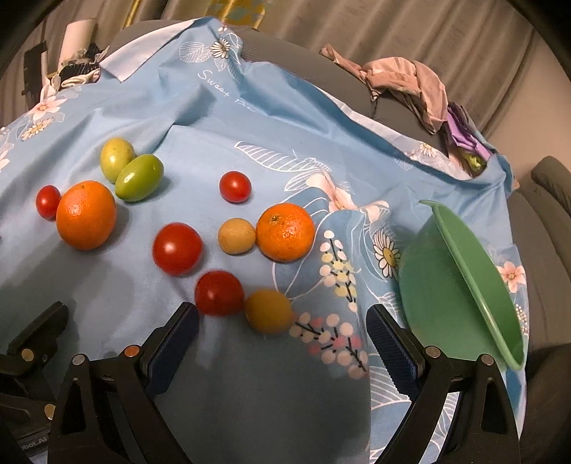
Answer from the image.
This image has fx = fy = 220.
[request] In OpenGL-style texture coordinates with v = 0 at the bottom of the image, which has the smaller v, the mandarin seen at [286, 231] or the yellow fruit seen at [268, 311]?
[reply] The yellow fruit
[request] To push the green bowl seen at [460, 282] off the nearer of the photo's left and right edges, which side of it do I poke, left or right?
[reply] Left
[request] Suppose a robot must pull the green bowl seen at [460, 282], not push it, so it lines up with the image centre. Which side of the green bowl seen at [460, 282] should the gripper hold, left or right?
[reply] Left
